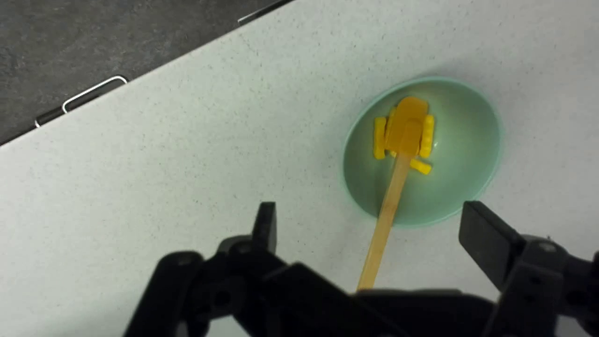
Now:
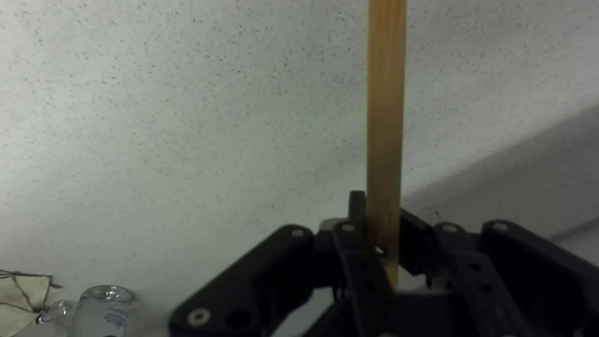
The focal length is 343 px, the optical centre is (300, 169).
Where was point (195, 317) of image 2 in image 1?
on the gripper
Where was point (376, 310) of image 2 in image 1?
on the gripper
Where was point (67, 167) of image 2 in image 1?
hidden
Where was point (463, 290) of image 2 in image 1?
on the gripper
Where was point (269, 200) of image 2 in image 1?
out of view
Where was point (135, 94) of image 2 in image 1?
hidden
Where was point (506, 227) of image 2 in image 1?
on the gripper
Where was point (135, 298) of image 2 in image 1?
out of view
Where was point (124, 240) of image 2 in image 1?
out of view
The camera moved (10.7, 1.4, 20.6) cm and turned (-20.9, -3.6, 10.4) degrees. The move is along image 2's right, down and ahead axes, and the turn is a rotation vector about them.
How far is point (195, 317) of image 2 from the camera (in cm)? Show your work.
Same point in image 1: it moves with the camera, so can't triangulate
Depth by eye ≈ 8.5 cm
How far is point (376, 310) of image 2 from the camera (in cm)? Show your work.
Same point in image 1: it moves with the camera, so can't triangulate
Depth by eye ≈ 7.9 cm
